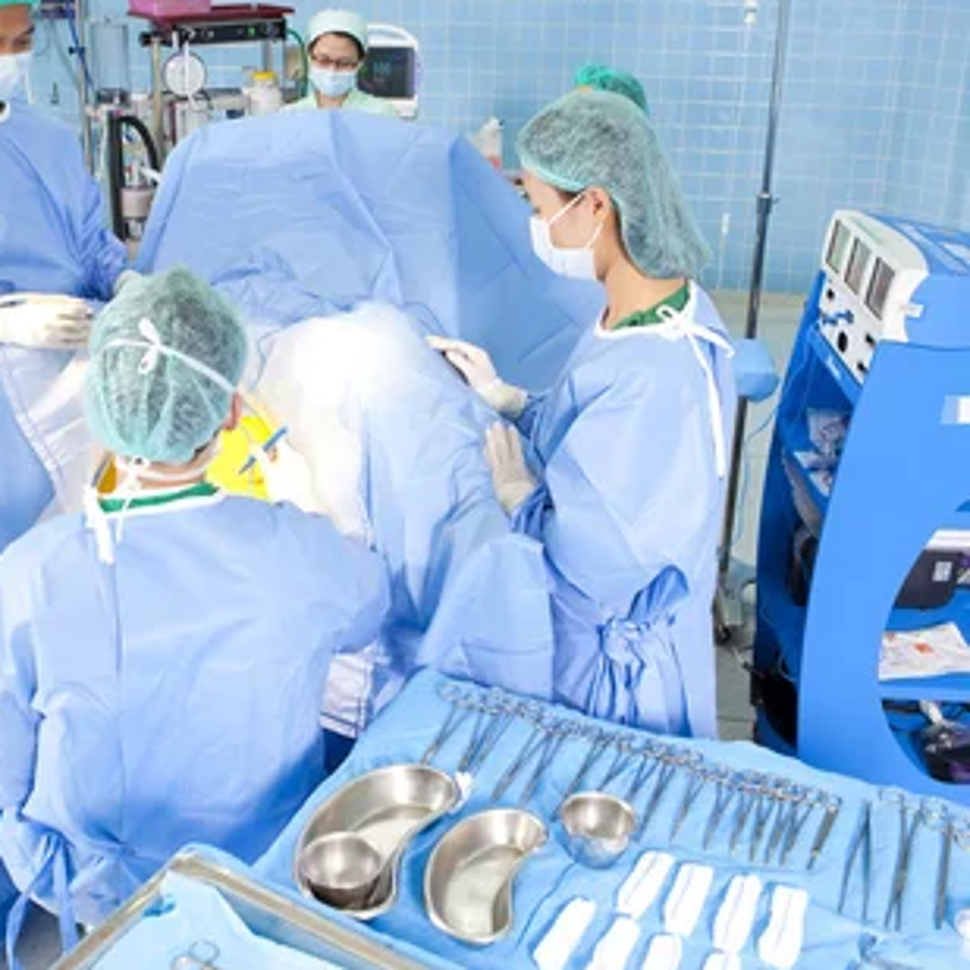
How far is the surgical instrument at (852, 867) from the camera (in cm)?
142.4
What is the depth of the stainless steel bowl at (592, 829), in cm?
144.2
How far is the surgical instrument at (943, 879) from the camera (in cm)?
139.7
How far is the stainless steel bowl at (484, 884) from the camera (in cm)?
141.2
